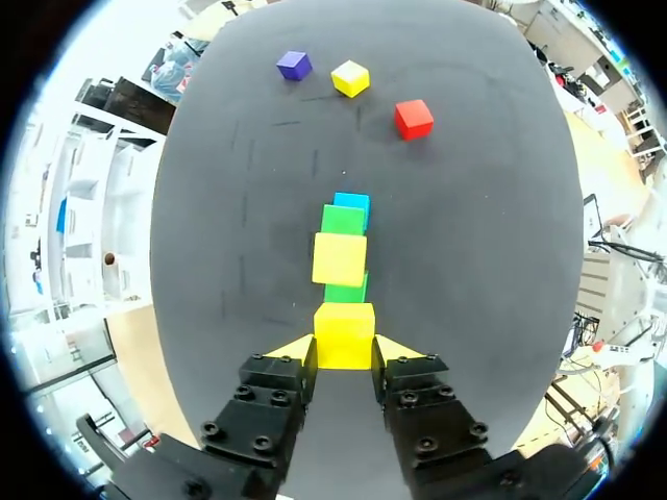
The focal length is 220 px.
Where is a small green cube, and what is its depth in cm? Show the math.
Pixel: (339, 219)
Endpoints: (322, 218), (364, 222)
Size in pixels = sqrt((364 - 322)^2 + (222 - 218)^2) = 42 px
True size ≈ 3.1 cm
Depth = focal length * true size / size in pixels = 220 * 3.1 / 42 = 16.2 cm
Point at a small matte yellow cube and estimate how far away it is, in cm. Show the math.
Pixel: (339, 254)
Endpoints: (314, 257), (364, 261)
Size in pixels = sqrt((364 - 314)^2 + (261 - 257)^2) = 50 px
True size ≈ 3.0 cm
Depth = focal length * true size / size in pixels = 220 * 3.0 / 50 = 13.2 cm
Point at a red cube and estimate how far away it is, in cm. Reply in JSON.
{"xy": [413, 117], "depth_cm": 17.2}
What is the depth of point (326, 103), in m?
0.214
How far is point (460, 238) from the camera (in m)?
0.200
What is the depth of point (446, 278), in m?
0.204
